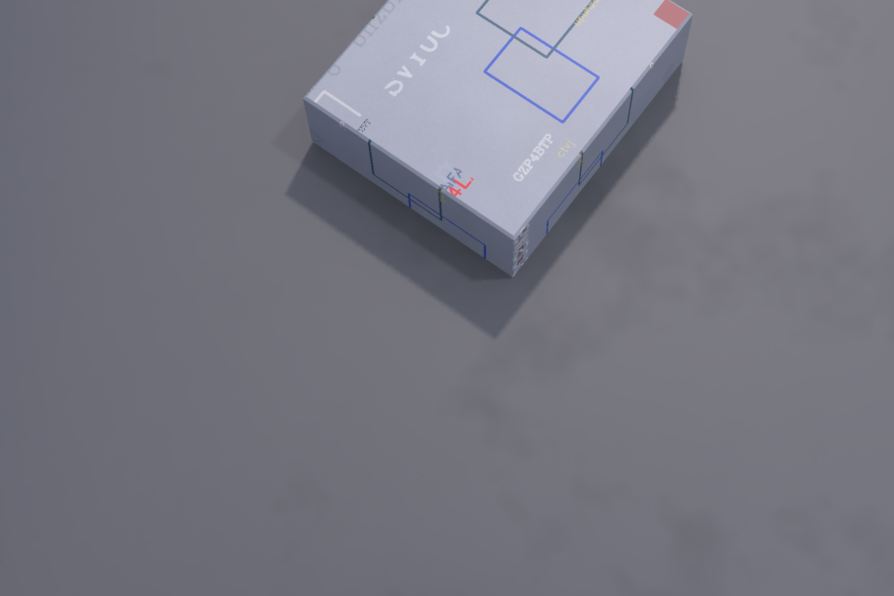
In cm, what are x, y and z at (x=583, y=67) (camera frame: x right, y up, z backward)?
(3.8, 6.4, -48.1)

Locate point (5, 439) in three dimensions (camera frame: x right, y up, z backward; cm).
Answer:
(-12.1, -3.9, -47.5)

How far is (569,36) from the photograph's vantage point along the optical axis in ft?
1.59

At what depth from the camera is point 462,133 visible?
1.557ft

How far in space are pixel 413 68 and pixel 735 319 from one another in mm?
114

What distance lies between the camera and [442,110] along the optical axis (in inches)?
18.79

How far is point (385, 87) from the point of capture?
18.91 inches

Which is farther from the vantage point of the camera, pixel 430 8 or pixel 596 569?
pixel 430 8

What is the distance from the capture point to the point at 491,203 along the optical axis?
467 millimetres

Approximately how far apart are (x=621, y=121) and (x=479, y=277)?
0.06 metres

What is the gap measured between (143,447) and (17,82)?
0.12 m

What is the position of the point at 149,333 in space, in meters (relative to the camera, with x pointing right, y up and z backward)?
(-0.083, -0.010, -0.485)

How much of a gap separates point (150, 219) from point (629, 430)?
0.15 meters

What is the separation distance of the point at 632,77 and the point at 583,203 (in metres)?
0.04

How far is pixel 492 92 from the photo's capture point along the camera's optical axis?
47.9 centimetres

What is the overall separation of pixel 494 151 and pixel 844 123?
10.8cm

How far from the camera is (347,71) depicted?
1.582 feet

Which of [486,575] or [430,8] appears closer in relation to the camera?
[486,575]

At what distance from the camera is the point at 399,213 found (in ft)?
1.63

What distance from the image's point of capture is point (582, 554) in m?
0.46
